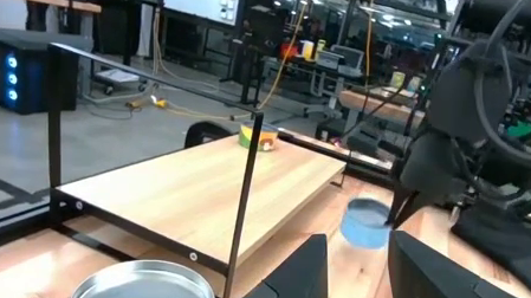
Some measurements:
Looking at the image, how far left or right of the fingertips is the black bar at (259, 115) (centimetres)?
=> left 5.7 centimetres
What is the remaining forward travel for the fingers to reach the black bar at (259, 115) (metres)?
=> 0.188 metres
